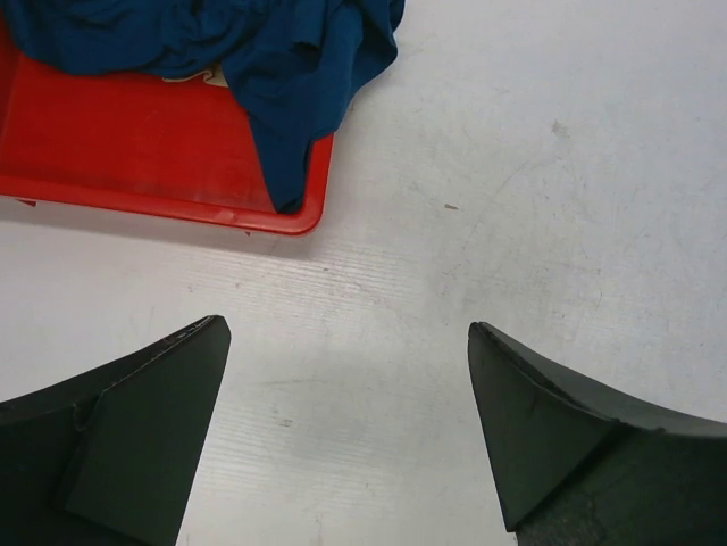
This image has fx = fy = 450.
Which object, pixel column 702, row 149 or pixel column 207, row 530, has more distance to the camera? Pixel column 702, row 149, I'd say.
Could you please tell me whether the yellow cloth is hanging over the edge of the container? The cloth hanging over the container's edge is actually dark blue, not yellow.
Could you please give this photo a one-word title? Workspace
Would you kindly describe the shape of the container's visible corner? The container's visible corner is rounded.
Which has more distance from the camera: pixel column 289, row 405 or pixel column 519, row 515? The farther one is pixel column 289, row 405.
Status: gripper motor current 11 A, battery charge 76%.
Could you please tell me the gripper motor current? 11 A
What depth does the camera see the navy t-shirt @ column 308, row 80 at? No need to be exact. I'd estimate 13 in.
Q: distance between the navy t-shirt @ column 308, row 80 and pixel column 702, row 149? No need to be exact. They're about 15 in apart.
